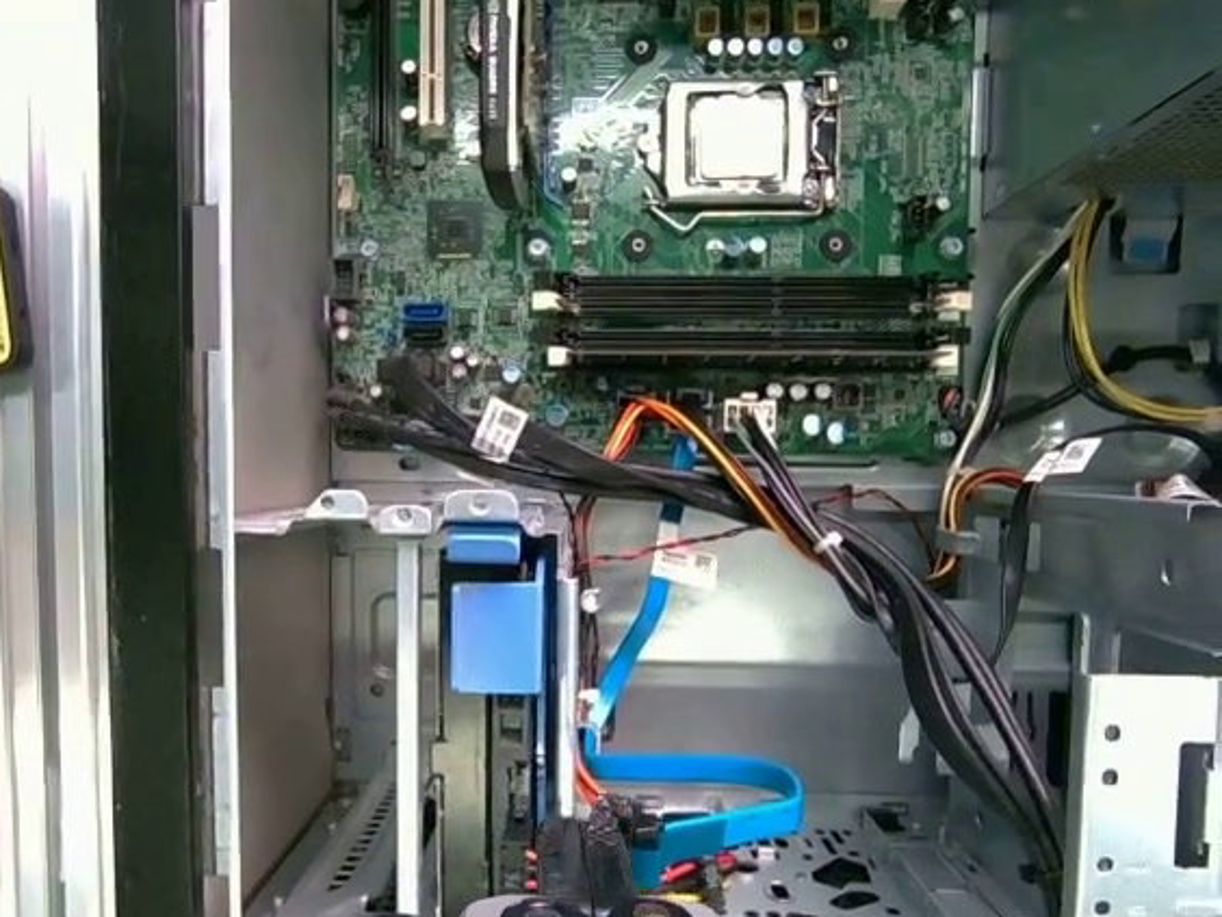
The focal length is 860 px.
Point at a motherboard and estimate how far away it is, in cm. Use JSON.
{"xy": [685, 194], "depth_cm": 32.3}
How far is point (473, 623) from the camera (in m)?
0.201
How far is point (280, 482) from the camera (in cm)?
28.8
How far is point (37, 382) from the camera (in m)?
0.367
